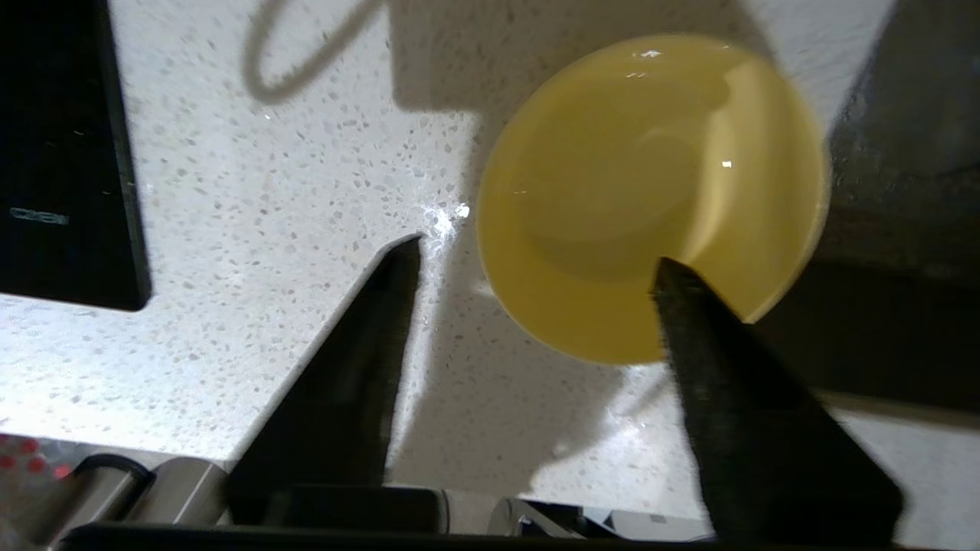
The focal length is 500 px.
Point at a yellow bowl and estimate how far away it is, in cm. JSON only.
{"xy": [651, 192], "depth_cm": 21.6}
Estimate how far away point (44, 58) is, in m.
0.193
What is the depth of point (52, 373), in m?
0.267
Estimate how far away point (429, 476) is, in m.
0.306
